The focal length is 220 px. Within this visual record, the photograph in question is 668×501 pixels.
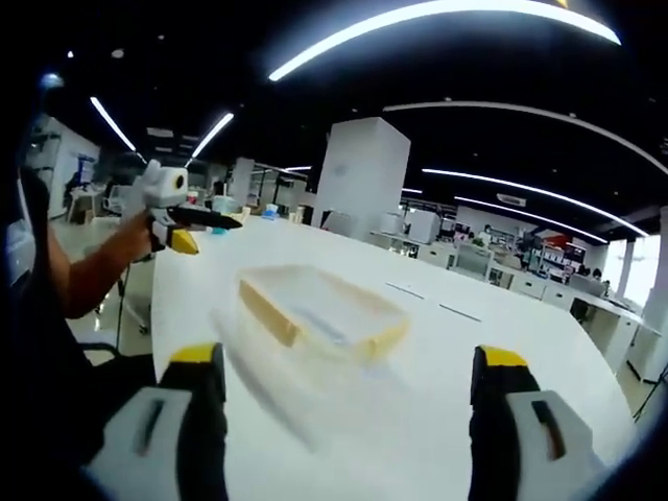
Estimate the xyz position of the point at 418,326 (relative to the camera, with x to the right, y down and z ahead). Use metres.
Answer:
(0.136, 0.136, 0.382)

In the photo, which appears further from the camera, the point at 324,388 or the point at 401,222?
the point at 401,222

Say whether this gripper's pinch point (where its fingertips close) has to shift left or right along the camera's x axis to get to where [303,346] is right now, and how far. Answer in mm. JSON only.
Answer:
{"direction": "left", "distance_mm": 45}

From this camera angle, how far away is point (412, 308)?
46.9cm

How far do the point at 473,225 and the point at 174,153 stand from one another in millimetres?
9415

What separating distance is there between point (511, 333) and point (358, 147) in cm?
346.0

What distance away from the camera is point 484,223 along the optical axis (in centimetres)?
563.7

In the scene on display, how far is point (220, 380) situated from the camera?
0.257 ft

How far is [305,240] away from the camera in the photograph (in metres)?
1.092

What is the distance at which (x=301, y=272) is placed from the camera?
0.341 meters

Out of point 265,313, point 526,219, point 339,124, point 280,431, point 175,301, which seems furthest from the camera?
point 526,219

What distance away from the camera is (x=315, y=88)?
104.25 inches

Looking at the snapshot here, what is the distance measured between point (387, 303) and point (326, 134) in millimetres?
4904

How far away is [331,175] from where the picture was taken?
3626mm

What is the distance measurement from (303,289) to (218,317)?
14.1 centimetres

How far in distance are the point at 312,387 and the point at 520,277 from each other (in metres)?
2.403

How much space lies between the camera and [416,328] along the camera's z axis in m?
0.372

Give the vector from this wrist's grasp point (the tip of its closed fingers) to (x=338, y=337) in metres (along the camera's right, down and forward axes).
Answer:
(-0.021, 0.065, 0.172)

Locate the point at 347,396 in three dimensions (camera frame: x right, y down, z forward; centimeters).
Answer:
(0.2, 14.5, 19.0)

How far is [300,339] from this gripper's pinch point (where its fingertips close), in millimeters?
59

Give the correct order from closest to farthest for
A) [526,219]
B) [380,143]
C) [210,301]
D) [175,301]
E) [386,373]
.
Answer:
[386,373], [175,301], [210,301], [380,143], [526,219]

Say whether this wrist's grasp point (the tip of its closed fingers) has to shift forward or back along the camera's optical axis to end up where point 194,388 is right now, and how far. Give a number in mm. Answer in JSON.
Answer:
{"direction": "back", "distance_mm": 71}

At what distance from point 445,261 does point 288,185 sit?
4.687m

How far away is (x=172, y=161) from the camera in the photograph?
15.269ft

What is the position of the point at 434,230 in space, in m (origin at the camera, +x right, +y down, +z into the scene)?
(1.162, -0.308, 2.692)

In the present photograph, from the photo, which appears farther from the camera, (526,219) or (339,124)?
(526,219)

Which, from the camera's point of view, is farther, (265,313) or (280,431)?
(265,313)
